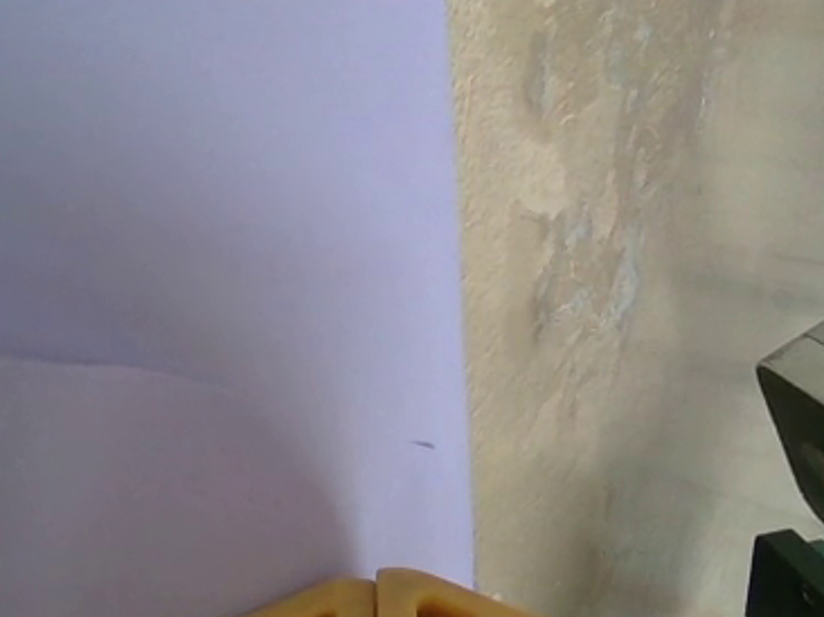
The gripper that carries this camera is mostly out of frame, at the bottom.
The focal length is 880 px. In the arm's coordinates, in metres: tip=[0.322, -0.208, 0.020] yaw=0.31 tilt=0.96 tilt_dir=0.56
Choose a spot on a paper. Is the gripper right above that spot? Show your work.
Paper: pixel (124, 115)
Spot straight below the gripper: (330, 592)
Offset right in the picture: about -0.025 m
Offset up in the picture: about 0.052 m
Picture right, in the arm's axes = (cos(yaw), sin(yaw)) = (cos(0.31), sin(0.31)) = (0.952, 0.305)
Picture up, in the arm's axes = (-sin(yaw), cos(yaw)) = (-0.305, 0.952)
Move = offset right * picture right + offset up * picture up = -0.025 * (0.952, 0.305) + 0.052 * (-0.305, 0.952) = (-0.040, 0.042) m
Target = tip + move = (0.322, -0.208) + (-0.040, 0.042) = (0.282, -0.166) m
Distance to move = sqrt((-0.040)^2 + 0.042^2) = 0.058 m
Lined up (within 0.02 m)? 0.058 >= 0.02, so no
